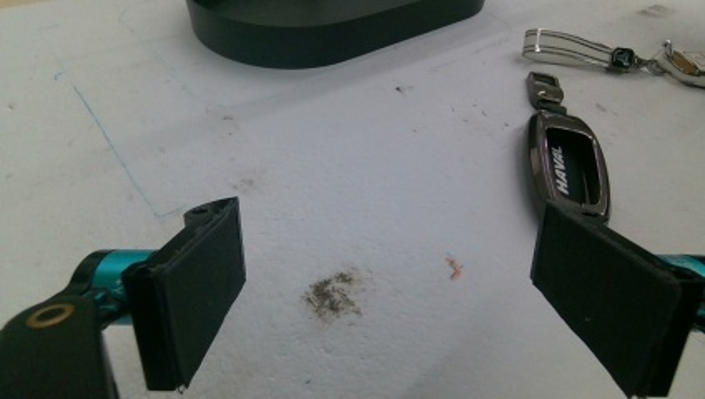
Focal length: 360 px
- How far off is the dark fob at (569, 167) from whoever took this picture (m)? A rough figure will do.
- 0.20 m.
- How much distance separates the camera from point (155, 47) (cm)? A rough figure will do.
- 26 cm.
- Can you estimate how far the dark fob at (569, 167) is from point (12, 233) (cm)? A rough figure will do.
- 27 cm.
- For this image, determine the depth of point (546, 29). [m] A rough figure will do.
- 0.34 m.
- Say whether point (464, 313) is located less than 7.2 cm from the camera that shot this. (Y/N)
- N.
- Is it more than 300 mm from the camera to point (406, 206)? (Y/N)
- N.
